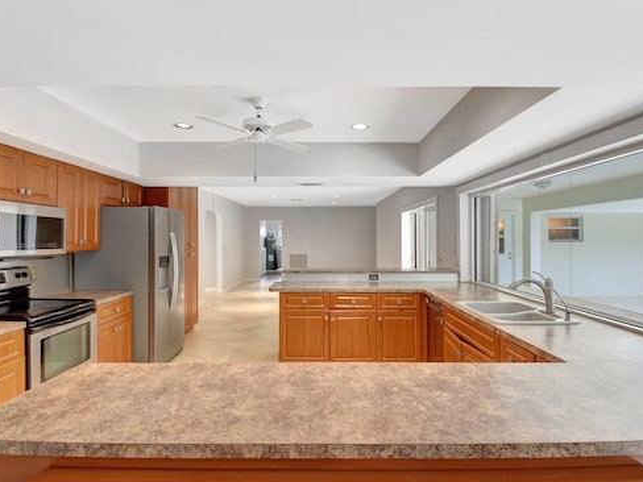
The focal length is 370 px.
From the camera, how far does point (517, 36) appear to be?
1171 mm

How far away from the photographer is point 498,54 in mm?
1292

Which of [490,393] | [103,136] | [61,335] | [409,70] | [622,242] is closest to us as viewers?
[490,393]

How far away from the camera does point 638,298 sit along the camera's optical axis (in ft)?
7.10

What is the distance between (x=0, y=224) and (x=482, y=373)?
3087mm

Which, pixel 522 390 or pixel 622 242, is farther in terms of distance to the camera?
pixel 622 242

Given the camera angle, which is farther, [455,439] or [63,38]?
[63,38]

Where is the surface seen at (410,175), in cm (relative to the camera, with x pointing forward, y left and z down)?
(400, -97, -71)

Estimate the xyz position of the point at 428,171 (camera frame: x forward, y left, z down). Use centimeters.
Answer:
(366, -107, -69)

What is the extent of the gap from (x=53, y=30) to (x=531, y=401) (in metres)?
1.85

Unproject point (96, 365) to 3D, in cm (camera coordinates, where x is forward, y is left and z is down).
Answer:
(146, 85, 47)

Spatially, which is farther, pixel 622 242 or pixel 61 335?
pixel 61 335

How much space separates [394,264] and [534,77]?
6.74m

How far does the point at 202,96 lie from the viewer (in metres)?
2.72

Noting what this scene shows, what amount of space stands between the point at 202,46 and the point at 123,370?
1.18m

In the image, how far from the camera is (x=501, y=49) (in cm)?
126

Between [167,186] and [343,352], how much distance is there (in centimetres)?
300

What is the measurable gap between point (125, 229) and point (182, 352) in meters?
1.66

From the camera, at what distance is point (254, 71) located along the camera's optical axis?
1463 mm

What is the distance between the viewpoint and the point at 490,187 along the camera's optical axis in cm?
368

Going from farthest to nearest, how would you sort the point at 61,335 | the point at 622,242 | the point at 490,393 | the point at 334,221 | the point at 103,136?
the point at 334,221
the point at 103,136
the point at 61,335
the point at 622,242
the point at 490,393

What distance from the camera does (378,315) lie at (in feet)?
12.4

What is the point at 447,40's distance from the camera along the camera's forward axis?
3.98ft
